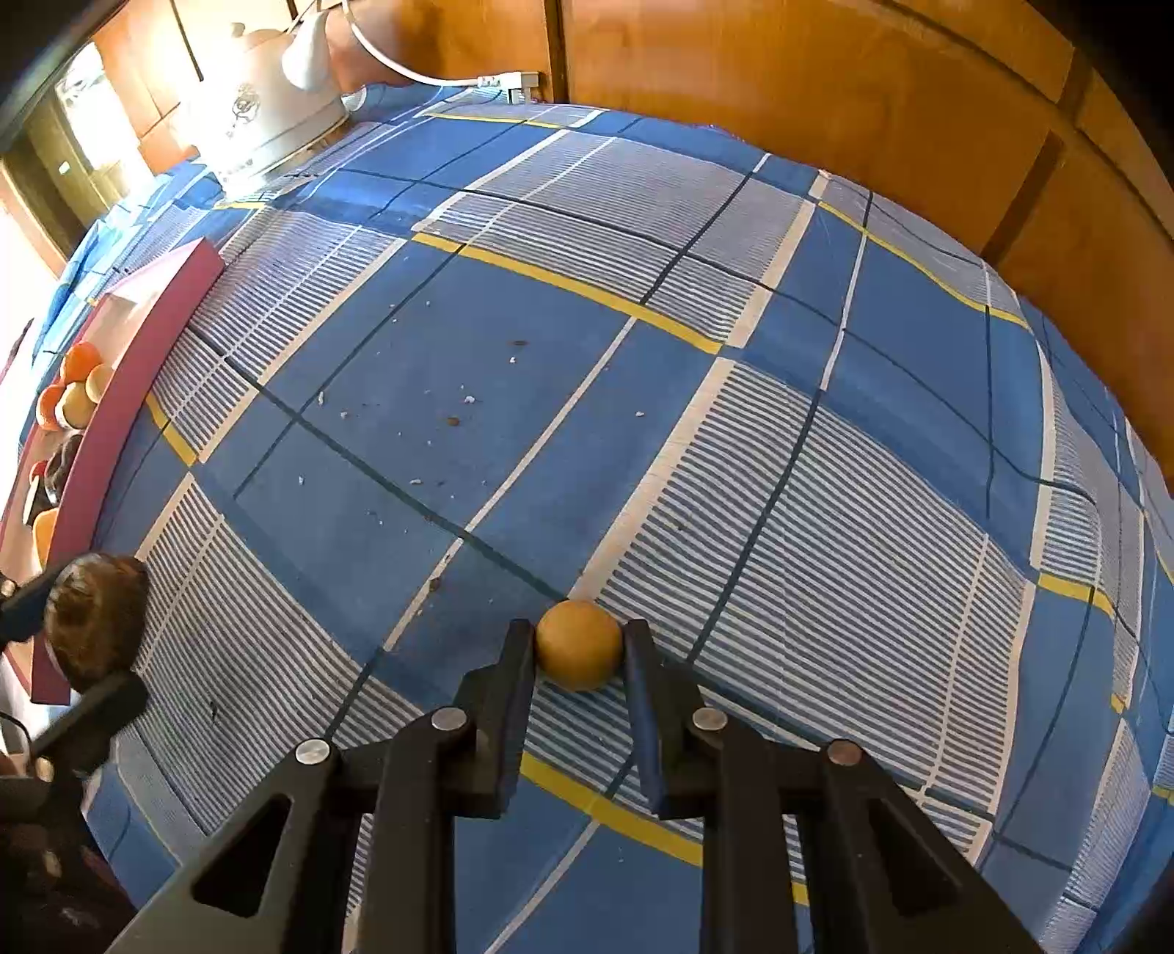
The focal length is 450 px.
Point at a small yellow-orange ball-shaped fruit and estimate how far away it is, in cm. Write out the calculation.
Position in the image: (579, 645)
Opposite edges: (579, 600), (579, 692)
Span in the image = 692 - 600 = 92 px
Real span ≈ 2.4 cm
Distance from the camera = focal length * real span / span in the image = 450 * 2.4 / 92 = 11.7 cm
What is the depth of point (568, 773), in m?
0.110
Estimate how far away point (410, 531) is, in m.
0.137
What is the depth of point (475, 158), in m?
0.219
